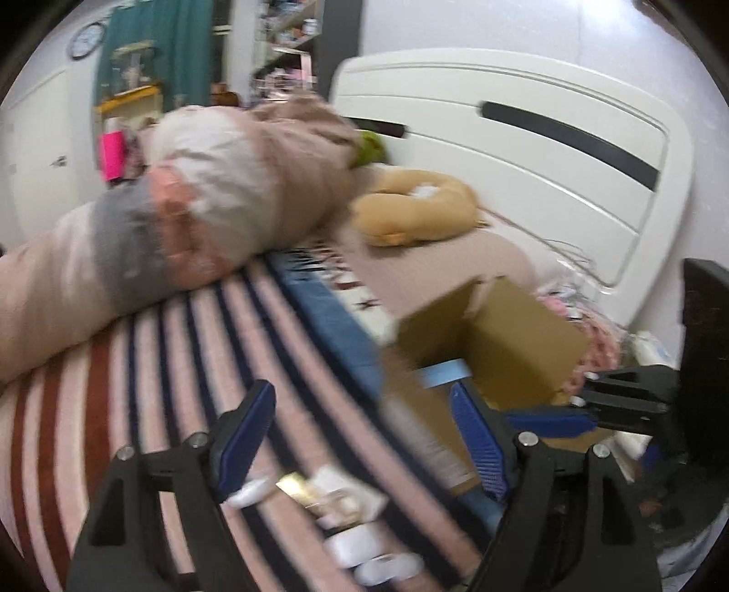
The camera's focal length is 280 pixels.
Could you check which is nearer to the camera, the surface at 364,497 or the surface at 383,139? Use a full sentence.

For the surface at 364,497 versus the surface at 383,139, closer to the camera is the surface at 364,497.

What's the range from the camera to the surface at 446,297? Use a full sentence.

The picture puts the surface at 446,297 at a depth of 26.9 centimetres.

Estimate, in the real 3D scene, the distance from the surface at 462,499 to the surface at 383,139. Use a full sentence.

distance from the surface at 462,499 to the surface at 383,139 is roughly 112.1 centimetres

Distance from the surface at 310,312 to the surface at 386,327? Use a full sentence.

The real-world distance between the surface at 386,327 and the surface at 310,312 is approximately 13.9 centimetres.

